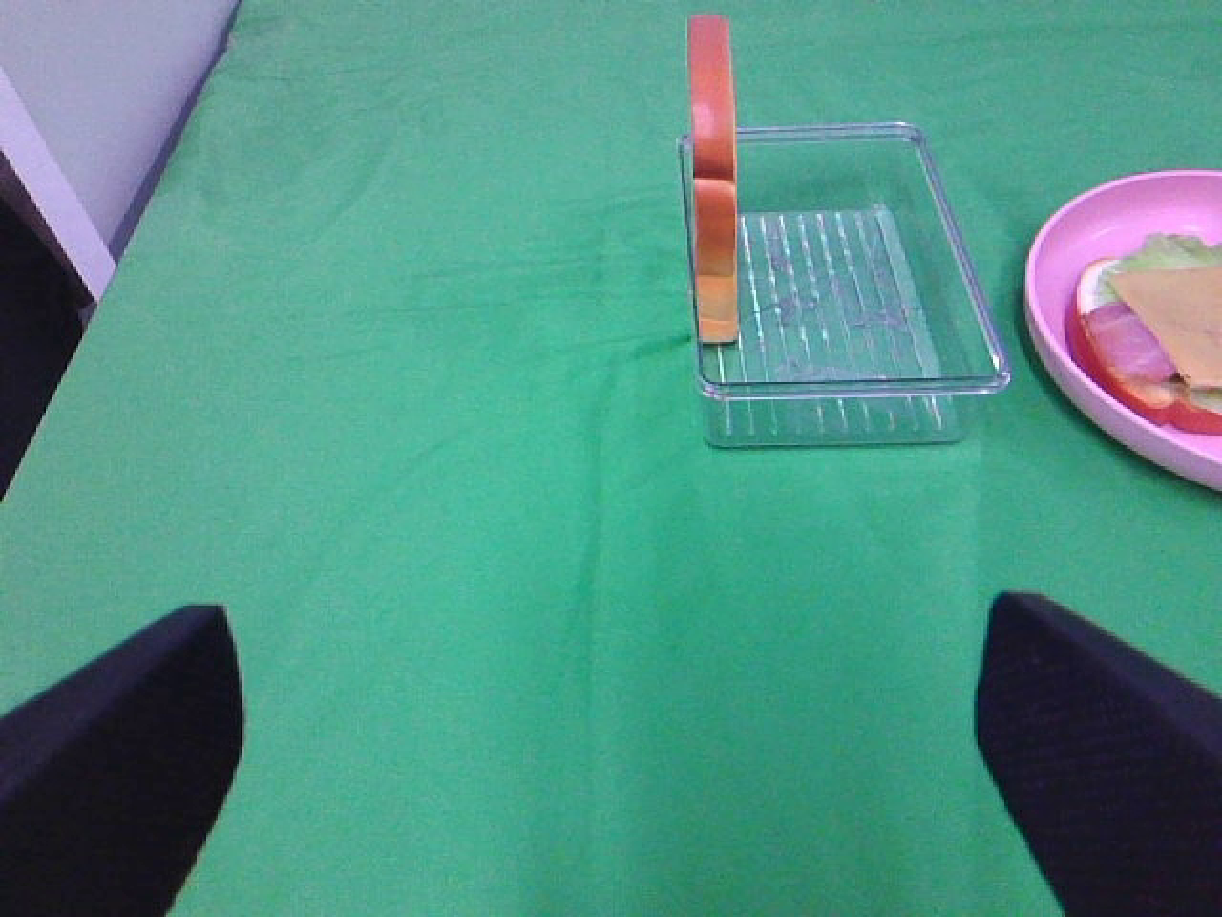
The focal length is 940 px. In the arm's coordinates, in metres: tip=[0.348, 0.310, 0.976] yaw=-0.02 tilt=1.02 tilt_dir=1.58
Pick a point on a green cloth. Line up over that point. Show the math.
Green cloth: pixel (579, 660)
Going straight down, the gripper lands: below the picture
Offset right in the picture: about -0.015 m
Offset up in the picture: about 0.106 m
Picture right, in the arm's axes = (cos(yaw), sin(yaw)) = (cos(-0.02), sin(-0.02)) = (1.000, -0.020)
Picture up, in the arm's axes = (-sin(yaw), cos(yaw)) = (0.020, 1.000)
Move = offset right * picture right + offset up * picture up = -0.015 * (1.000, -0.020) + 0.106 * (0.020, 1.000) = (-0.013, 0.106) m
New position = tip + move = (0.348, 0.310) + (-0.013, 0.106) = (0.335, 0.416) m
Length of the move = sqrt((-0.013)^2 + 0.106^2) = 0.107 m
Lined up before the move (within 0.02 m)? 0.107 >= 0.02, so no
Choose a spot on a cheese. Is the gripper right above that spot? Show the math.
Cheese: pixel (1177, 304)
Going straight down, the gripper lands: below the picture
Offset right in the picture: about 0.265 m
Offset up in the picture: about 0.264 m
Picture right, in the arm's axes = (cos(yaw), sin(yaw)) = (cos(-0.02), sin(-0.02)) = (1.000, -0.020)
Picture up, in the arm's axes = (-sin(yaw), cos(yaw)) = (0.020, 1.000)
Move = offset right * picture right + offset up * picture up = 0.265 * (1.000, -0.020) + 0.264 * (0.020, 1.000) = (0.270, 0.259) m
New position = tip + move = (0.348, 0.310) + (0.270, 0.259) = (0.618, 0.569) m
Length of the move = sqrt(0.270^2 + 0.259^2) = 0.374 m
Lined up (within 0.02 m)? 0.374 >= 0.02, so no
